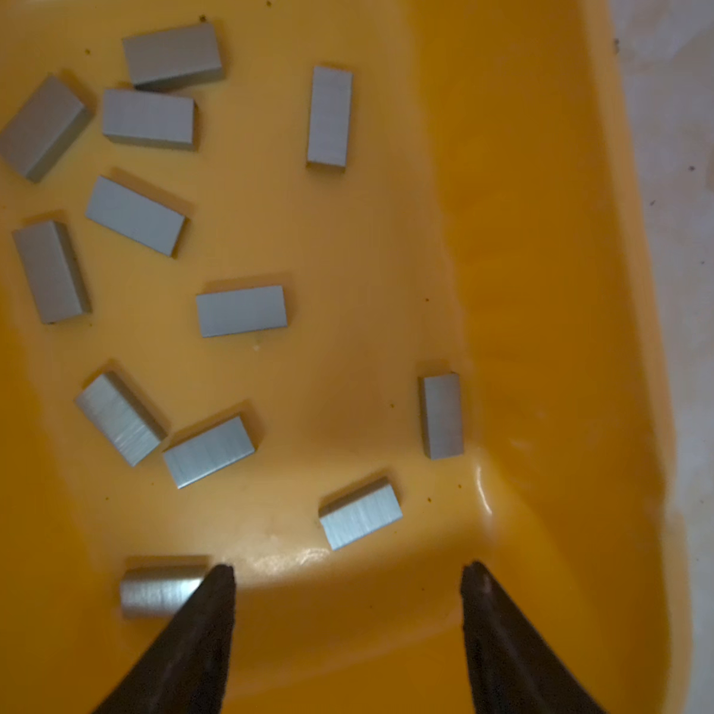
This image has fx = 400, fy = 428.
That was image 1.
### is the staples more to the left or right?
left

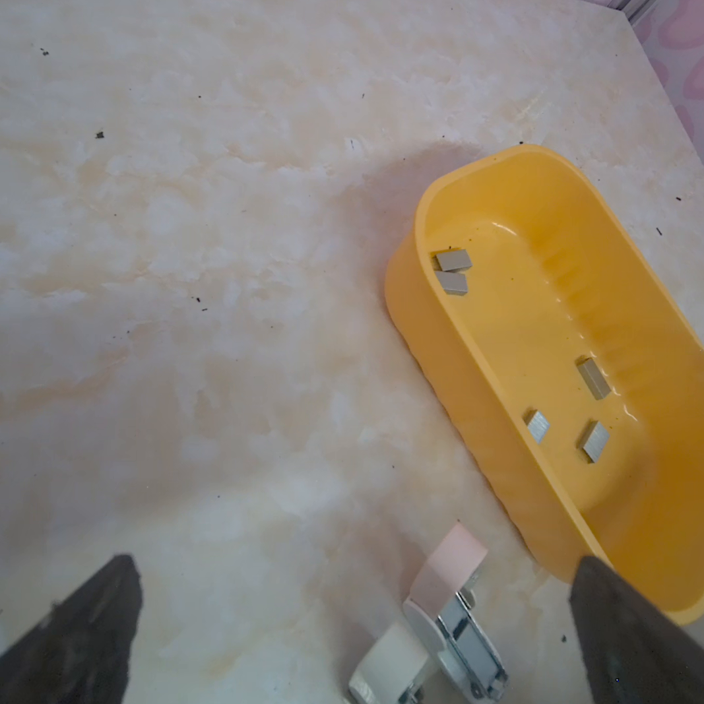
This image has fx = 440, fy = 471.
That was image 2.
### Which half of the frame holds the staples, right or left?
right

